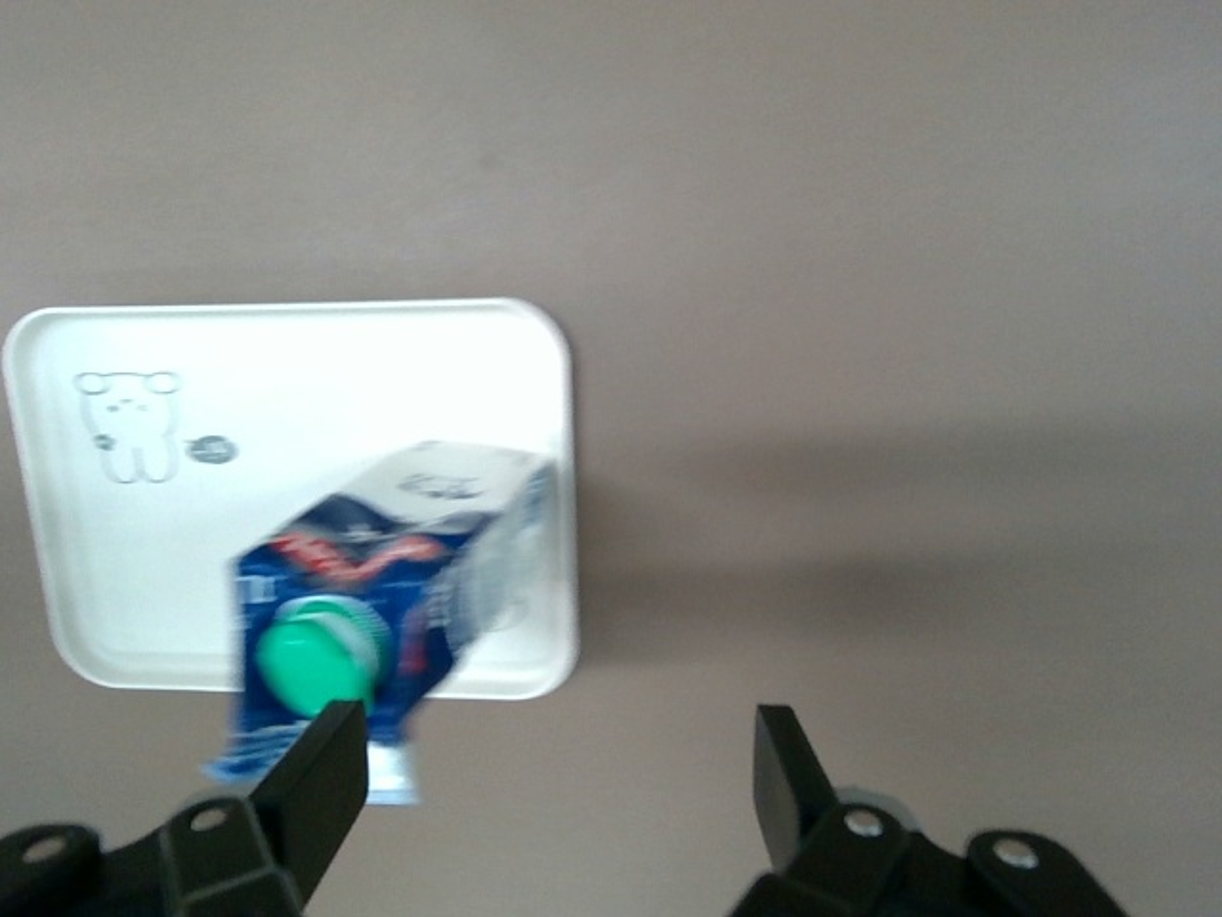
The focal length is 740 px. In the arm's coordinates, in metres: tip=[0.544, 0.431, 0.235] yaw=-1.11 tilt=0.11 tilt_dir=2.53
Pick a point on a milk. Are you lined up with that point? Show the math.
Milk: pixel (382, 593)
Spot straight below the gripper: (632, 497)
Offset right in the image: about -0.067 m
Offset up in the image: about 0.009 m (as if seen from straight overhead; perspective puts the point's pixel below the landing spot)
Image right, in the arm's axes = (cos(yaw), sin(yaw)) = (cos(-1.11), sin(-1.11)) = (0.445, -0.896)
Image up, in the arm's axes = (-sin(yaw), cos(yaw)) = (0.896, 0.445)
Move = offset right * image right + offset up * image up = -0.067 * (0.445, -0.896) + 0.009 * (0.896, 0.445) = (-0.022, 0.064) m
New position = tip + move = (0.544, 0.431) + (-0.022, 0.064) = (0.522, 0.495) m
Distance to move = sqrt((-0.022)^2 + 0.064^2) = 0.068 m
Lined up (within 0.02 m)? 0.068 >= 0.02, so no
